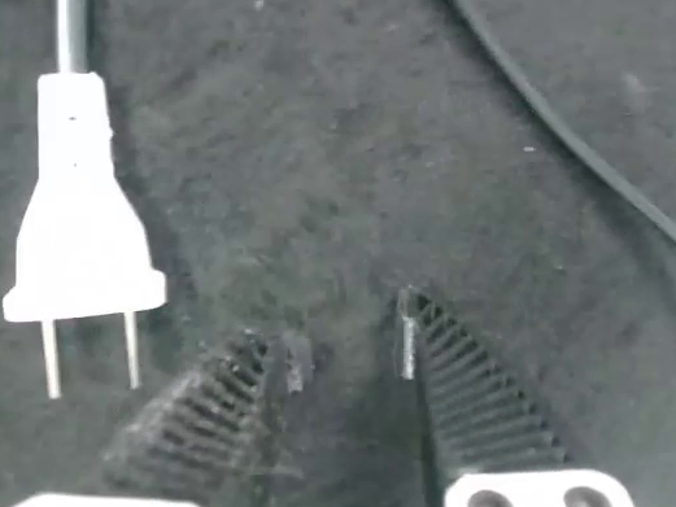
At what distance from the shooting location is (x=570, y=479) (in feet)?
0.26

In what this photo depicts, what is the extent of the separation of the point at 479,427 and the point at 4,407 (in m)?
0.09

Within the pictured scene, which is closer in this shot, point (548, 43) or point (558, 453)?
point (558, 453)

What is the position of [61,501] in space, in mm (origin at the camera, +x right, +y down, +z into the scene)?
(-35, 31, 77)

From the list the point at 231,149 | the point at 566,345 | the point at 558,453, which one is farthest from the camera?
the point at 566,345

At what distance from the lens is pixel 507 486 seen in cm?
7.7

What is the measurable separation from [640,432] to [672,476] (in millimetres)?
20

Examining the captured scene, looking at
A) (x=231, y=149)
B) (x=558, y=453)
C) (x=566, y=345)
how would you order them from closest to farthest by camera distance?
(x=558, y=453) < (x=231, y=149) < (x=566, y=345)

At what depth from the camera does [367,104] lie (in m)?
0.12

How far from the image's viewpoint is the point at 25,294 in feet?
0.33

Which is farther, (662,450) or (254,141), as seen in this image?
(662,450)

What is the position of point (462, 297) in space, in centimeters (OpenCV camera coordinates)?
(2.8, 1.0, 13.1)

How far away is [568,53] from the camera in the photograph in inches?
4.88

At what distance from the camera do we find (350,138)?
0.383ft

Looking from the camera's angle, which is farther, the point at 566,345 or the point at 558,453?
the point at 566,345

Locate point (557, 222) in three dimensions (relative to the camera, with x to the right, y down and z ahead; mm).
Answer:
(50, -7, 133)

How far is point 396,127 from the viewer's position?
0.12m

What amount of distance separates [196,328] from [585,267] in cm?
8.9

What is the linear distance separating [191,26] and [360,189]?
44 mm

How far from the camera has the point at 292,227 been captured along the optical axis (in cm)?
11.8

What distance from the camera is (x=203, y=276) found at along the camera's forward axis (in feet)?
0.38

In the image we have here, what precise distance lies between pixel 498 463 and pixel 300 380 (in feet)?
0.16
